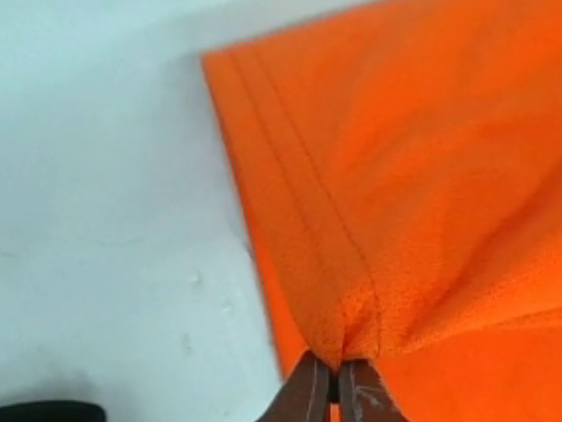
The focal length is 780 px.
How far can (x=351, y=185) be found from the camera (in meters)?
0.20

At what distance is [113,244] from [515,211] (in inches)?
5.05

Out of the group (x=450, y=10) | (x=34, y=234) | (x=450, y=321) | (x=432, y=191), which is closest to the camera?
(x=450, y=321)

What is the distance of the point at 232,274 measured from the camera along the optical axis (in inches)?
10.11

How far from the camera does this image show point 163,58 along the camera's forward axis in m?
0.25

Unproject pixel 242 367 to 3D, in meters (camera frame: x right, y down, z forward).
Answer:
(-0.013, 0.053, 0.260)

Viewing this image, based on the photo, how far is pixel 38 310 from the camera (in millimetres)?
260

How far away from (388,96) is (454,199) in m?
0.04

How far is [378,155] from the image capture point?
21.2 cm

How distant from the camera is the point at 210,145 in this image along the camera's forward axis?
0.25 metres

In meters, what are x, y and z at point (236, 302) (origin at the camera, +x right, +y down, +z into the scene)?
(-0.014, 0.030, 0.258)

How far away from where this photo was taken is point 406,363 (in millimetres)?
246

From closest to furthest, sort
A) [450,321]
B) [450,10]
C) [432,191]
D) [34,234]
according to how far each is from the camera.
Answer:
[450,321] → [432,191] → [450,10] → [34,234]

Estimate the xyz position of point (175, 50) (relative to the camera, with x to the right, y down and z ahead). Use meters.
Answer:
(-0.033, -0.050, 0.251)

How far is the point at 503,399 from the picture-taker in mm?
248

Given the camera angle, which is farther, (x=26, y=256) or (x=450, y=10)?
(x=26, y=256)

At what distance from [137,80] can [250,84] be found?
0.134 ft

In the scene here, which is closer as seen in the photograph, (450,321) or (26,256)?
(450,321)

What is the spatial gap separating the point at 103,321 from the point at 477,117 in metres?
0.14

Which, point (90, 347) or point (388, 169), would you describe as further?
point (90, 347)

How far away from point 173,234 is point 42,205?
0.04 metres

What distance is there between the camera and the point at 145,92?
25.3cm

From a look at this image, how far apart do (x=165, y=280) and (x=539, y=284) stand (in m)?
0.12
